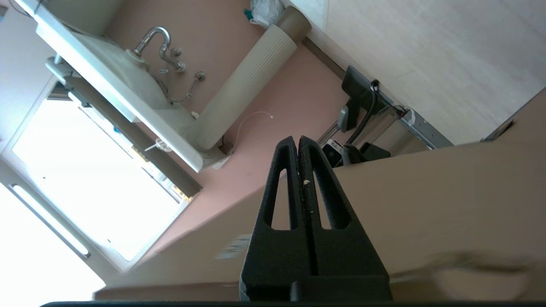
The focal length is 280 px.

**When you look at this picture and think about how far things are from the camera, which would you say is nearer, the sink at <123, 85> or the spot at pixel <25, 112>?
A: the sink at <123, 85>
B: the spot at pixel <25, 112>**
A: the sink at <123, 85>

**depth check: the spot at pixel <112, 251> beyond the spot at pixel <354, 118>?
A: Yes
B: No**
A: Yes

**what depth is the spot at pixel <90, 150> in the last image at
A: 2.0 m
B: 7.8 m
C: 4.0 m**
A: 2.0 m

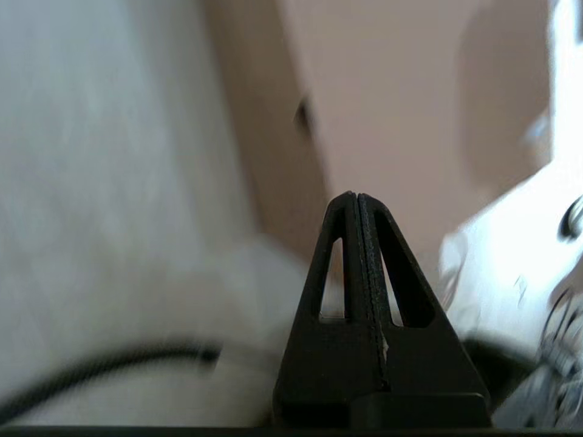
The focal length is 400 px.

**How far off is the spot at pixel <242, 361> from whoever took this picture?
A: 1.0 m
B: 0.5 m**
B: 0.5 m

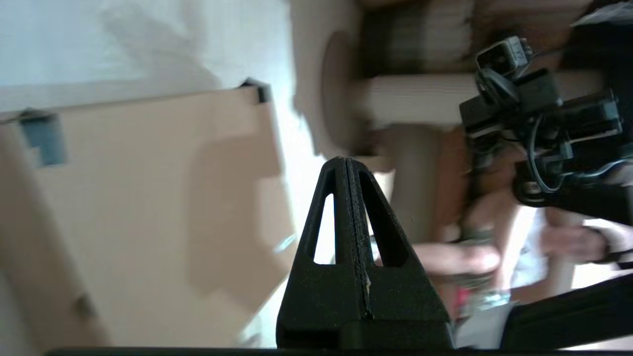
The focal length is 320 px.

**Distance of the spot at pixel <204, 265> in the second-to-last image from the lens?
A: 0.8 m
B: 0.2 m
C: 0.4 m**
C: 0.4 m

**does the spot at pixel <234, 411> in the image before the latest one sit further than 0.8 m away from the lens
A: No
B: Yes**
A: No

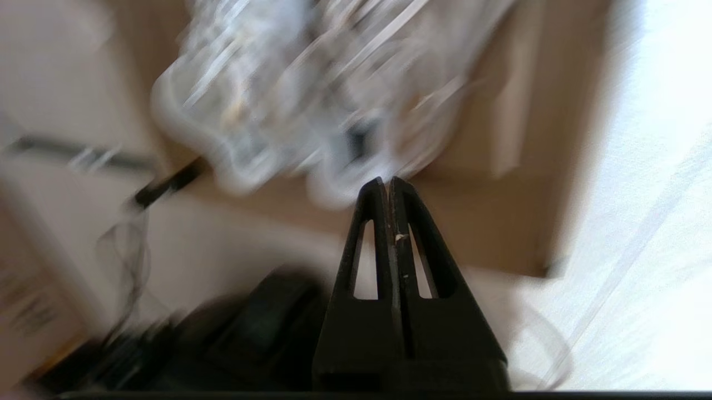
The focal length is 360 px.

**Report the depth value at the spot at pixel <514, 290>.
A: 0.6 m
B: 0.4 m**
B: 0.4 m

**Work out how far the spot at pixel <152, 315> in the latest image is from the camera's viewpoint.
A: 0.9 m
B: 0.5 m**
A: 0.9 m

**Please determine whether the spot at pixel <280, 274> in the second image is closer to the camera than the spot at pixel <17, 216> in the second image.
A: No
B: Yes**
A: No

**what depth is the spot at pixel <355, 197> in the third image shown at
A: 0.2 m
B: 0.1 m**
B: 0.1 m

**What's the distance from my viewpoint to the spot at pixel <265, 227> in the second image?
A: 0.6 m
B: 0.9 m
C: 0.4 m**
C: 0.4 m

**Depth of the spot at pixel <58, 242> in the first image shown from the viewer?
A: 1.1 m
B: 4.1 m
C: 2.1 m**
C: 2.1 m

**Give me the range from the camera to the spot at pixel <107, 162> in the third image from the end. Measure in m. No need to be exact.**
0.3 m

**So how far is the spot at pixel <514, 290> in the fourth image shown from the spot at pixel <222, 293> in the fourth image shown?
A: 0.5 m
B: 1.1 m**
A: 0.5 m

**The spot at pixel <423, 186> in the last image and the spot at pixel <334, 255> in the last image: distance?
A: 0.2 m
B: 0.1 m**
A: 0.2 m

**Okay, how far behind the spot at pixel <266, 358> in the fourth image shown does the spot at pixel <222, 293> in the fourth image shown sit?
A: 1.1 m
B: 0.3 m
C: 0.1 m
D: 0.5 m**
B: 0.3 m

